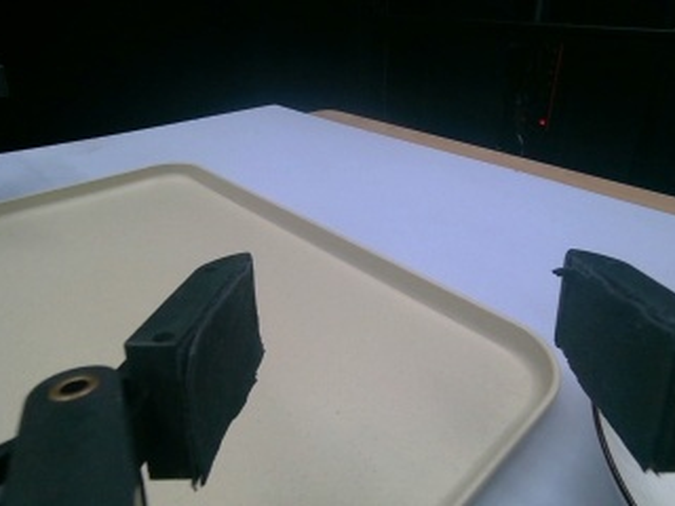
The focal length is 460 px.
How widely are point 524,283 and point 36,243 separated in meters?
0.320

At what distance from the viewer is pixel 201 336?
7.1 cm

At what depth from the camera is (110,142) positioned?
0.533m

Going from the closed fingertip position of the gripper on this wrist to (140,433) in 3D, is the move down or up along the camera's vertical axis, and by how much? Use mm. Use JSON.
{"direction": "down", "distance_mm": 20}

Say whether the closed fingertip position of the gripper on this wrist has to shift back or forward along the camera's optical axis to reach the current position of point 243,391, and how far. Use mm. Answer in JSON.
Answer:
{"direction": "back", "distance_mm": 22}

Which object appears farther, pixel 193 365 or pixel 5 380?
pixel 5 380

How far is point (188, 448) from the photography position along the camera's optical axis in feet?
0.225

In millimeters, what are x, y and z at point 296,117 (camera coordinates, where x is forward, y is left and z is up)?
(623, 54, 183)

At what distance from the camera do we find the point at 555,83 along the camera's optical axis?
186.9cm

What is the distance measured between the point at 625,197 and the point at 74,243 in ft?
1.511

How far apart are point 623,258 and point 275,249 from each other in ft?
0.747

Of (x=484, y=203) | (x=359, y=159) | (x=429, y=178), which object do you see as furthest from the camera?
(x=359, y=159)

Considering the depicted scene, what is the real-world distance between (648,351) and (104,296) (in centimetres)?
26.6

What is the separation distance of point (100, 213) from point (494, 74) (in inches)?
59.94

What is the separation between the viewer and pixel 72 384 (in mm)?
65

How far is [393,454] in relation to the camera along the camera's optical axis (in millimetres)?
166

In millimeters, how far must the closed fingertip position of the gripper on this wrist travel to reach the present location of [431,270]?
175

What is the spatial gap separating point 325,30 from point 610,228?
1207 mm

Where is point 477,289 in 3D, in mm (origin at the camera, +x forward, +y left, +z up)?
(262, -82, -21)

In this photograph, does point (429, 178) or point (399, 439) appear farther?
point (429, 178)

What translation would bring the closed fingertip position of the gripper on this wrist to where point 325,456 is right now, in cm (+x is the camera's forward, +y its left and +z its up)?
(5.6, 2.1, -6.8)

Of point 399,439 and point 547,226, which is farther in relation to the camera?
point 547,226

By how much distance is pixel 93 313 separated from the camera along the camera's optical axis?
25.2 centimetres

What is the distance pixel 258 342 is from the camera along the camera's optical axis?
9.7cm

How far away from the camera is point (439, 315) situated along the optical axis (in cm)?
23.7

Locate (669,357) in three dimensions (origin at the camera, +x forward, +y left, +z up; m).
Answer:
(0.063, -0.048, -0.015)

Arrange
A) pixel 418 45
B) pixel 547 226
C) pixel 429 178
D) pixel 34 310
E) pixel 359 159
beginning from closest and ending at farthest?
pixel 34 310, pixel 547 226, pixel 429 178, pixel 359 159, pixel 418 45
